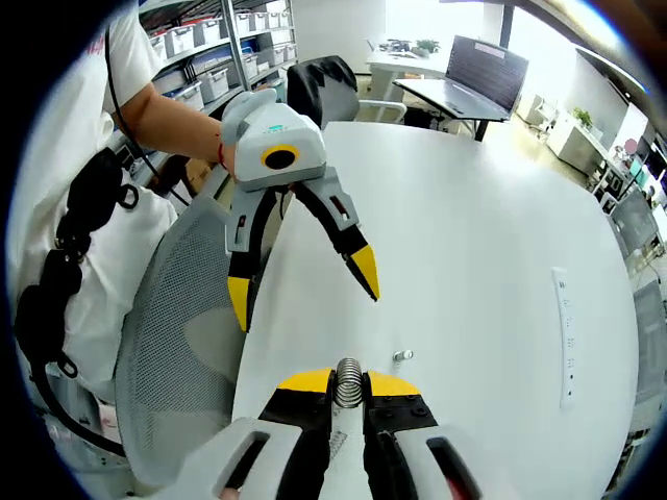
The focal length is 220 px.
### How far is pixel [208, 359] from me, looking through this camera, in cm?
About 26.7 cm

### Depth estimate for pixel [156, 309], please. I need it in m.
About 0.211 m

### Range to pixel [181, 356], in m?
About 0.230 m

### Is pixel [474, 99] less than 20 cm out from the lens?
No

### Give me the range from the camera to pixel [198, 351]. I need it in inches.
About 10.1 in

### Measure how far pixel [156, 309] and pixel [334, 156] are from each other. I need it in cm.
About 46.8 cm

